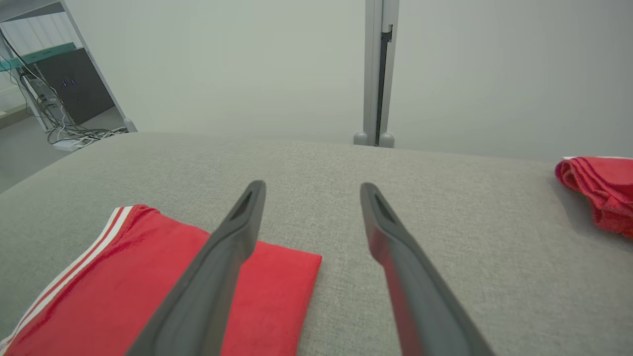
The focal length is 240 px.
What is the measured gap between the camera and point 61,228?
0.287m

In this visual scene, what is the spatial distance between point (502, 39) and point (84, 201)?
2.523ft

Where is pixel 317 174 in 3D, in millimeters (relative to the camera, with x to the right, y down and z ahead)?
(2, 0, 337)

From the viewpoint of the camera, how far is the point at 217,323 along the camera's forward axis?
0.061 meters

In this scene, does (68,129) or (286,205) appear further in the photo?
(68,129)

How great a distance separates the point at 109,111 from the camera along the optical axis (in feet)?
6.088

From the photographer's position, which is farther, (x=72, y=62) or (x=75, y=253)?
(x=72, y=62)

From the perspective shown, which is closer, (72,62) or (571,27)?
(571,27)

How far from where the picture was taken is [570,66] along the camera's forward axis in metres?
0.449

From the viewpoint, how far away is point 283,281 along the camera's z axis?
0.190 meters

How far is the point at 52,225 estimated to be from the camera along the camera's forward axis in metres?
0.293

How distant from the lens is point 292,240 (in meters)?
0.241

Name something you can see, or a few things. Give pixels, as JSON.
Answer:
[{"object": "crumpled garment", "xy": [600, 191]}]

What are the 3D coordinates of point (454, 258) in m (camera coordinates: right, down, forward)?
(0.122, 0.074, 0.211)

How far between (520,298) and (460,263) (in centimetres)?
4.6

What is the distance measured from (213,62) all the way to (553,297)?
834 millimetres

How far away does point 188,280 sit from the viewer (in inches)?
2.45

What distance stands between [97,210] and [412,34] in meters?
0.636
